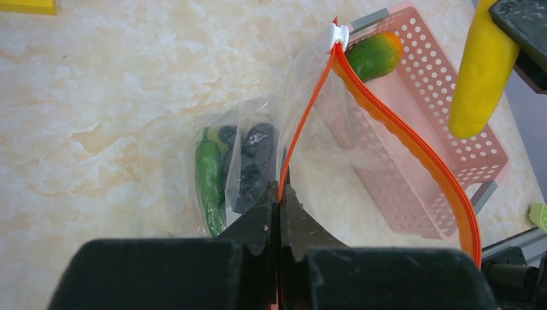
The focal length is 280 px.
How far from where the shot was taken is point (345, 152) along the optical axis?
40.2 cm

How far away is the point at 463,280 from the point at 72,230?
32.3 cm

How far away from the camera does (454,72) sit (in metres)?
0.423

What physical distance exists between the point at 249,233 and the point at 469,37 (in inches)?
9.38

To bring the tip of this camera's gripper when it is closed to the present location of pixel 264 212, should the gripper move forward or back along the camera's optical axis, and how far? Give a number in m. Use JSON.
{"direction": "back", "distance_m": 0.049}

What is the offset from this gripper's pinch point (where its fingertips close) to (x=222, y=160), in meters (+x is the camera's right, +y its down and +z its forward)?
(-0.053, -0.014, 0.118)

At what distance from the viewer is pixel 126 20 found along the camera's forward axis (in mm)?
330

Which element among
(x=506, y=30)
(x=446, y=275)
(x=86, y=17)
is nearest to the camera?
(x=446, y=275)

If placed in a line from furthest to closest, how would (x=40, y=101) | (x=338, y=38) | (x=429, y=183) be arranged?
(x=429, y=183)
(x=40, y=101)
(x=338, y=38)

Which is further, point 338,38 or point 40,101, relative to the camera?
point 40,101

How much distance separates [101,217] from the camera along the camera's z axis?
0.902ft

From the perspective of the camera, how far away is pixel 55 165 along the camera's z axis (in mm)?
270

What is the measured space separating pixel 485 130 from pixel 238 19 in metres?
0.406

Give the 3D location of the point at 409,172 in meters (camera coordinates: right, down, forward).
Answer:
(0.210, 0.028, 0.444)

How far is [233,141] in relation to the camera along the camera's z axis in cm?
27.2

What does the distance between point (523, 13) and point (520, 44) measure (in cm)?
2.1

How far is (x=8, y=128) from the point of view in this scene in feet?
0.862

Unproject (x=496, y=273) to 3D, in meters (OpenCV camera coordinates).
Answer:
(0.334, 0.181, 0.421)

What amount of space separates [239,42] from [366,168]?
246mm

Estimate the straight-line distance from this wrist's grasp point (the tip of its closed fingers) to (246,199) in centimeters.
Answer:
9.8

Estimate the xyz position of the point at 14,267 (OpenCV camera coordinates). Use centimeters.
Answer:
(-23.1, 9.8, 24.2)

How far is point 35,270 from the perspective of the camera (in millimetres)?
247

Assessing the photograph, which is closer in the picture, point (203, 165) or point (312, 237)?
point (312, 237)

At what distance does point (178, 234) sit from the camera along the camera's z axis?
0.978 feet

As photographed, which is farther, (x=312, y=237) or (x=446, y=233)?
(x=446, y=233)

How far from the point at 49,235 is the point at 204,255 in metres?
0.308

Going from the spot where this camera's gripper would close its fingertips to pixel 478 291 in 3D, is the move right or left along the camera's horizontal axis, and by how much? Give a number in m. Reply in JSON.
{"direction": "right", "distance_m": 0.022}
